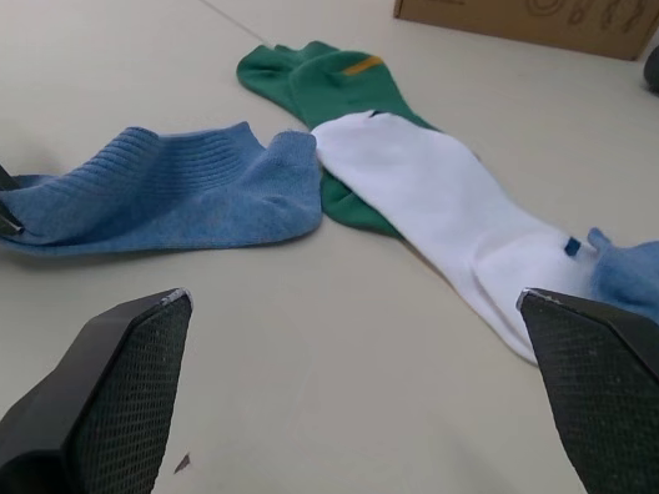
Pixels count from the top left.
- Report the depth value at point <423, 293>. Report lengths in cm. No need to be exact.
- Around 23 centimeters
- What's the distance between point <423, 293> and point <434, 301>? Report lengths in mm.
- Around 6 millimeters
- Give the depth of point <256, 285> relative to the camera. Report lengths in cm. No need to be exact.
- Around 22 centimeters
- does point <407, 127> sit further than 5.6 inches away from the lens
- Yep
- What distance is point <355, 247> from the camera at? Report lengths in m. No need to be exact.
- Around 0.25 meters
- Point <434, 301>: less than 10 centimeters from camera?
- Nope
